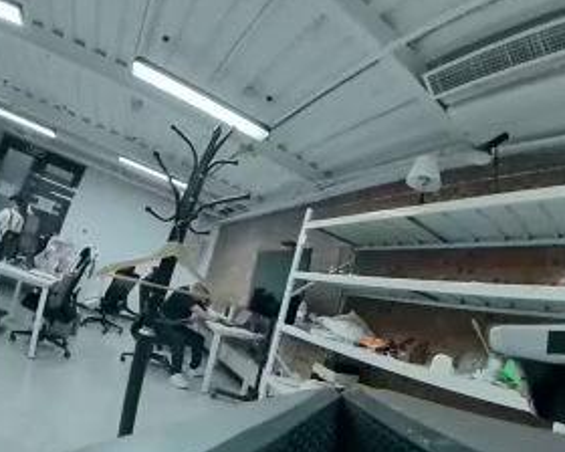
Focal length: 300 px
rack pixel ... (204, 168)
